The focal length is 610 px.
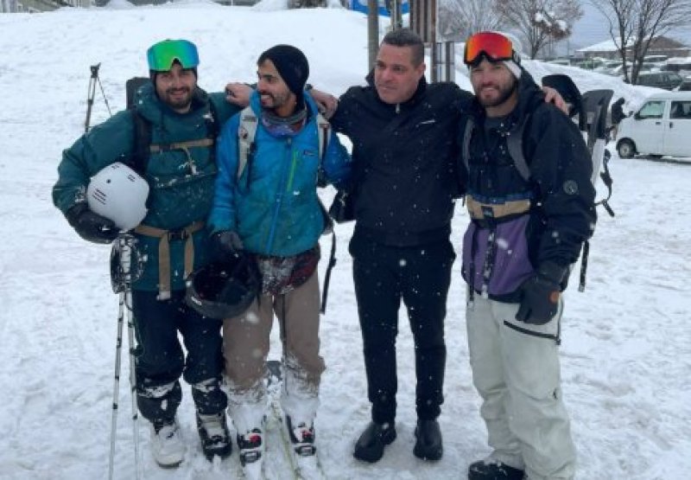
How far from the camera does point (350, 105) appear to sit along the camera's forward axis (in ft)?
11.5

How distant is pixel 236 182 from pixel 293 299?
721 millimetres

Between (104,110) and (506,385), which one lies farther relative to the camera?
(104,110)

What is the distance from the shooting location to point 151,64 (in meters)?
3.09

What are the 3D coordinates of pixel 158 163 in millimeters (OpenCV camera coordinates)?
(-966, -397, 3164)

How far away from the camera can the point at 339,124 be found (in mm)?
3547

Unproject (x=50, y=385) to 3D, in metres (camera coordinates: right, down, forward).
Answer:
(-2.12, 1.04, 4.39)

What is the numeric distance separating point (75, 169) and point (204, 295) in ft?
2.97

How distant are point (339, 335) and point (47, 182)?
779cm

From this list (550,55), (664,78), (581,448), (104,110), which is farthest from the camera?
(550,55)

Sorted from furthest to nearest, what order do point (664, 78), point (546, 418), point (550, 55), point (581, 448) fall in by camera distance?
1. point (550, 55)
2. point (664, 78)
3. point (581, 448)
4. point (546, 418)

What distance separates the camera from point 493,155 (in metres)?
3.06

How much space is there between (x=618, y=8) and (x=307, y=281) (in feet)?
118

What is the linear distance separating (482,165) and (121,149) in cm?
184

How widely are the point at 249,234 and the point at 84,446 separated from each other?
5.63ft

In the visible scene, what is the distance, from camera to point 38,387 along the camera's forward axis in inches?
171

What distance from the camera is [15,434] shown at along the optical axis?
3.81 meters

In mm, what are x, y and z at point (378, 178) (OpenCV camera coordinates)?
(185, -341, 3404)

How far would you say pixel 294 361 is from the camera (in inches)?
138

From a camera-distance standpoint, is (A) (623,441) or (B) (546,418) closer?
(B) (546,418)

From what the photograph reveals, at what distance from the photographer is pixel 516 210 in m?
3.01

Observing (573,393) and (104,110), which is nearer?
(573,393)

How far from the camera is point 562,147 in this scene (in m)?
2.84
